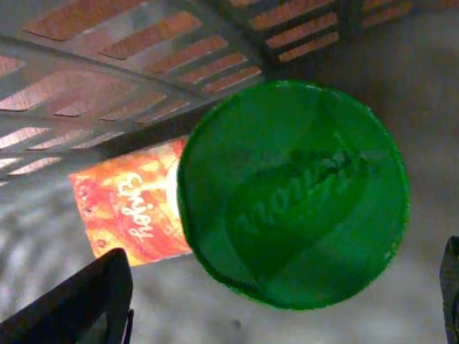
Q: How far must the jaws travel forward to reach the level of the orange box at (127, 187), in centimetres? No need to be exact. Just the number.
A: 7
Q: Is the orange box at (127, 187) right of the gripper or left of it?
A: left
